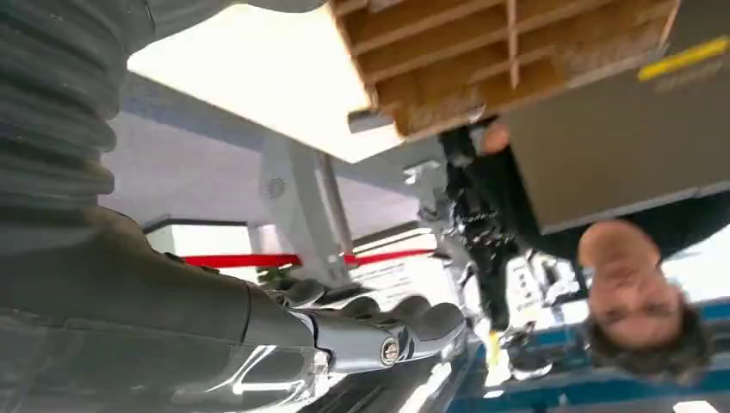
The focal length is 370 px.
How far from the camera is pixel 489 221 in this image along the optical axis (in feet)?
7.085
